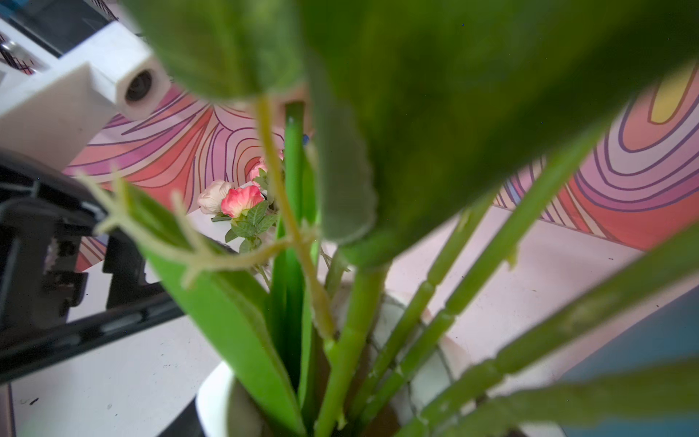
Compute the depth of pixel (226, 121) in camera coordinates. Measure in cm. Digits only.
62.1
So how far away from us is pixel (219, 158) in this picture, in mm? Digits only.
635
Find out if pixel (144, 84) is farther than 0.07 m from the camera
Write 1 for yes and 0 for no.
1
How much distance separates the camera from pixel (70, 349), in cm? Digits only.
8.1
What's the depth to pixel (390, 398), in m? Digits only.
0.069
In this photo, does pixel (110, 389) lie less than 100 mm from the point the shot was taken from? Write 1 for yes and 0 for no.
0
